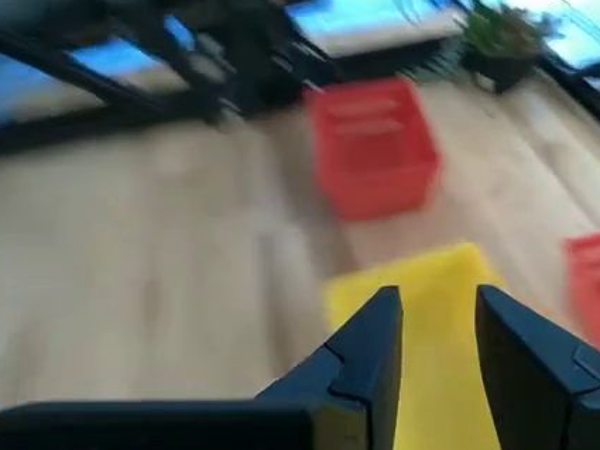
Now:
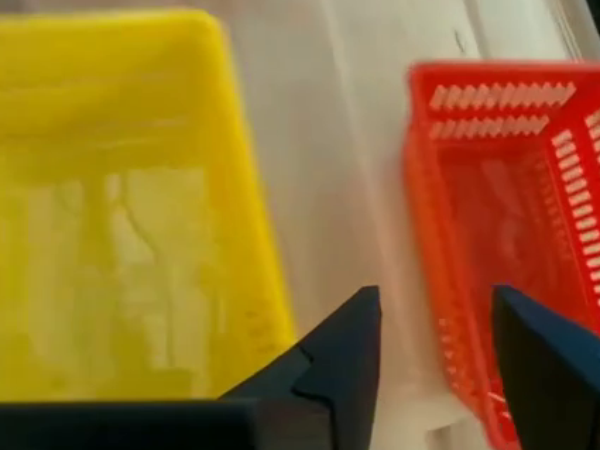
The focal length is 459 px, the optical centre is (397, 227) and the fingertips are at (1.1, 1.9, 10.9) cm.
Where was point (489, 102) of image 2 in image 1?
out of view
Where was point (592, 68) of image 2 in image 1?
out of view
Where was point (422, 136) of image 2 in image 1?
[583, 275]
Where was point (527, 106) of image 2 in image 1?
out of view
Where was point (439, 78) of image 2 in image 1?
[581, 245]
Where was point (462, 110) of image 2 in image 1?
out of view
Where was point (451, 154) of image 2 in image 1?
out of view
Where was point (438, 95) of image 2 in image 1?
[583, 255]
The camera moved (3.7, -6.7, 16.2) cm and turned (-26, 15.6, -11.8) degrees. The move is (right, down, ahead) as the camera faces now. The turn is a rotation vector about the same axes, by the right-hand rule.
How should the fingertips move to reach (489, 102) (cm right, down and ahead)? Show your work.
Match in image 1: out of view, so can't triangulate
Depth by eye ≈ 21.8 cm
Right of the camera = (x − centre x) × depth ÷ focal length = (489 − 397) × 21.8 ÷ 459 = 4.4 cm
Down from the camera = (y − centre y) × depth ÷ focal length = (102 − 227) × 21.8 ÷ 459 = -5.9 cm
From the fingertips = (right, down, depth) − fingertips = (4.4, -5.9, 21.8) − (1.1, 1.9, 10.9) = (3.3, -7.8, 10.9) cm
If I closed now, would that point be between the fingertips? no
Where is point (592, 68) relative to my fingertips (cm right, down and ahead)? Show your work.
Match in image 1: out of view, so can't triangulate
Depth by eye ≈ 21.6 cm
Right of the camera = (x − centre x) × depth ÷ focal length = (592 − 397) × 21.6 ÷ 459 = 9.2 cm
Down from the camera = (y − centre y) × depth ÷ focal length = (68 − 227) × 21.6 ÷ 459 = -7.5 cm
From the fingertips = (right, down, depth) − fingertips = (9.2, -7.5, 21.6) − (1.1, 1.9, 10.9) = (8.1, -9.4, 10.7) cm
If I closed now, would that point be between the fingertips? no
